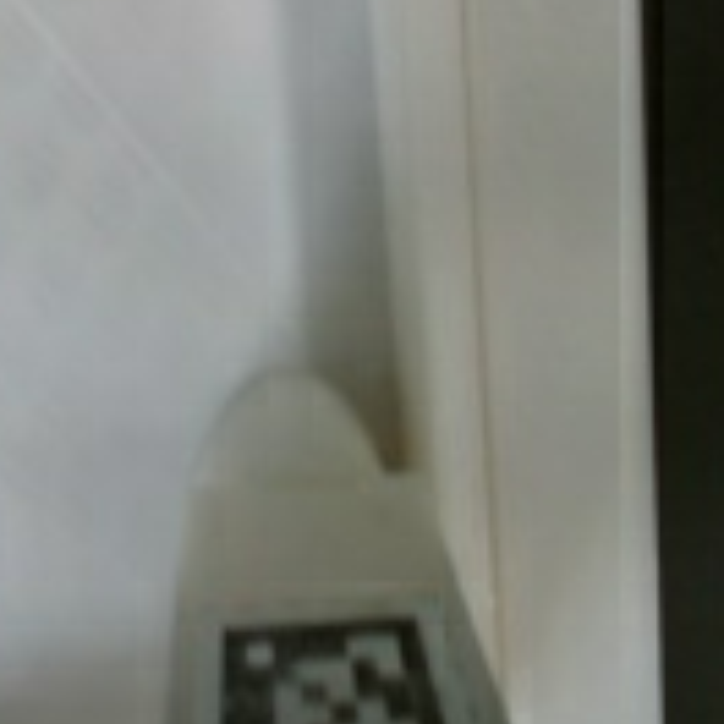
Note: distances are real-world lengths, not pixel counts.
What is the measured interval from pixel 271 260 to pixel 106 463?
31mm

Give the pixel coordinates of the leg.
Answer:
[337,617]

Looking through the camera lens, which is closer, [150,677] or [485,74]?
[485,74]

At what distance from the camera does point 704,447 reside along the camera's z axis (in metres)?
0.144

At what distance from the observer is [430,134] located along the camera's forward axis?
10.4 cm

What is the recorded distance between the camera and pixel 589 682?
0.118 metres

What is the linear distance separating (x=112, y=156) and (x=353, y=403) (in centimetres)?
4.2

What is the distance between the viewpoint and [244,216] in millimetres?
128

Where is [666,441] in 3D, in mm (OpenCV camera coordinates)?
(48, 7, 144)

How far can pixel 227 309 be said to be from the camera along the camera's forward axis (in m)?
0.130

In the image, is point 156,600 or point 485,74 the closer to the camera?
point 485,74

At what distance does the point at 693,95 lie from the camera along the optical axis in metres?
0.136

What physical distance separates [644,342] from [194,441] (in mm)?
64

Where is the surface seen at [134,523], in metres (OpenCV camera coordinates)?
(-0.035, 0.014, 0.132)

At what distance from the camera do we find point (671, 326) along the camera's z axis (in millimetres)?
141

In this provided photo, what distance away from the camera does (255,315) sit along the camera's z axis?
0.130 metres

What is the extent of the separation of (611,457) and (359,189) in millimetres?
42

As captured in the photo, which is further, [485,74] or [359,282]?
[359,282]
